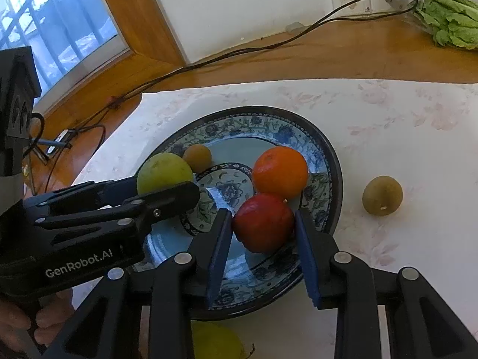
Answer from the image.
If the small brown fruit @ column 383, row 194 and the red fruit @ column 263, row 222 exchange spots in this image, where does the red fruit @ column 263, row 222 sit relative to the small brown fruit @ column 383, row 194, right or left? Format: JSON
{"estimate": "right"}

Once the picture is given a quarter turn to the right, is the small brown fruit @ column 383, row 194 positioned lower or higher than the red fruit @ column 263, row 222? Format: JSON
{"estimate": "lower"}

